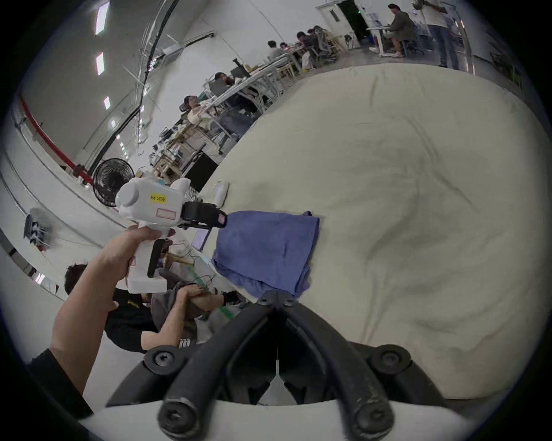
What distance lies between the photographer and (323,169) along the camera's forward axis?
399 millimetres

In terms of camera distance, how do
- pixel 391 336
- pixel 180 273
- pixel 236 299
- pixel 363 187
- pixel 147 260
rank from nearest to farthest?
pixel 391 336, pixel 147 260, pixel 363 187, pixel 236 299, pixel 180 273

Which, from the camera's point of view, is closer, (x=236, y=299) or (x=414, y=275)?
(x=414, y=275)

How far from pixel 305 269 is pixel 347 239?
9.6 centimetres

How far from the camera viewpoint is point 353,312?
0.215 metres

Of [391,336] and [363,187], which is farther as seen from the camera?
[363,187]

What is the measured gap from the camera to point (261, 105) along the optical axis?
47.34 inches

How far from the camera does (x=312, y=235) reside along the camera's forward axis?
313 mm

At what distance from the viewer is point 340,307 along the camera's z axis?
0.758 ft

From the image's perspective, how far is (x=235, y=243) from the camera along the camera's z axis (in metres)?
0.396

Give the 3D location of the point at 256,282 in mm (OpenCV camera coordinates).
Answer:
(-42, 132, 335)

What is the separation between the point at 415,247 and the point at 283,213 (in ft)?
0.930

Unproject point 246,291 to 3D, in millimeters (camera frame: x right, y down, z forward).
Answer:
(-65, 160, 341)

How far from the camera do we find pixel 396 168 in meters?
0.283

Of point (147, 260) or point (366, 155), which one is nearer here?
point (147, 260)

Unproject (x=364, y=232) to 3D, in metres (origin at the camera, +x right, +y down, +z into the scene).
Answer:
(0.161, 0.022, 0.269)

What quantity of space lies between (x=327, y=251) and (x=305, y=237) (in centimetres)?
5.2

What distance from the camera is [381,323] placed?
0.182 m

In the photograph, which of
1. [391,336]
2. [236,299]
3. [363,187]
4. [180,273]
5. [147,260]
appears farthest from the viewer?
[180,273]

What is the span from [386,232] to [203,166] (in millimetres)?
1796

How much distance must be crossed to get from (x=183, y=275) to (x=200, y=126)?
6.750 feet

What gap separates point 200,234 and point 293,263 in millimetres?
396

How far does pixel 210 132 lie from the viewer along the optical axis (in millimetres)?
2111
